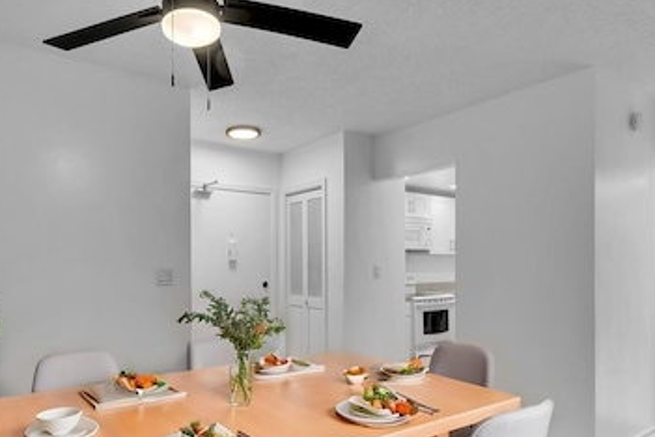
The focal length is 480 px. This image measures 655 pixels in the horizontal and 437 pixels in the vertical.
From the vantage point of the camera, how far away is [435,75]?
328 cm

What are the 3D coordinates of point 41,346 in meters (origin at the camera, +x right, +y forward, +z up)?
(-1.62, 2.46, -0.72)

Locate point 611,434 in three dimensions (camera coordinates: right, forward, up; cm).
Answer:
(175, 311, -137)

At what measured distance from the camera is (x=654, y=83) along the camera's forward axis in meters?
3.53

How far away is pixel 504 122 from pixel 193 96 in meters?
2.22

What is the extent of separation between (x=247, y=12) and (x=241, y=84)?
1650 millimetres

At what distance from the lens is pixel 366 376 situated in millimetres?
2087

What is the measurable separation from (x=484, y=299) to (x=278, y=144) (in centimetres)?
247

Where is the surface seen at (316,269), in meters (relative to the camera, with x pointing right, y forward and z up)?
(-0.15, 4.79, -0.54)

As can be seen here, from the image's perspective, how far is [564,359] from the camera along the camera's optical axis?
3.15m

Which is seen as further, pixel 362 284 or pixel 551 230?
pixel 362 284

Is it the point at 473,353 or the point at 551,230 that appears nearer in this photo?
the point at 473,353

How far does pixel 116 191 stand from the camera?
2.84m

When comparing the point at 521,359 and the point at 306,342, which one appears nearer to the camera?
the point at 521,359

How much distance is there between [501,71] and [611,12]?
73 cm

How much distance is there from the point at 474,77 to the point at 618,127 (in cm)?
97

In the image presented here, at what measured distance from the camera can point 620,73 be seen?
3.32 meters

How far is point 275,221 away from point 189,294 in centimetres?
219

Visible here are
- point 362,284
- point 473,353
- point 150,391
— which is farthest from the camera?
point 362,284

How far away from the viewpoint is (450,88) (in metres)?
3.52

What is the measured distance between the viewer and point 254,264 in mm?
5022

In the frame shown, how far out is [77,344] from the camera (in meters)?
2.60

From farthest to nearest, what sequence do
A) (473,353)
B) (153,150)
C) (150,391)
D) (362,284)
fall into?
(362,284) > (153,150) > (473,353) > (150,391)
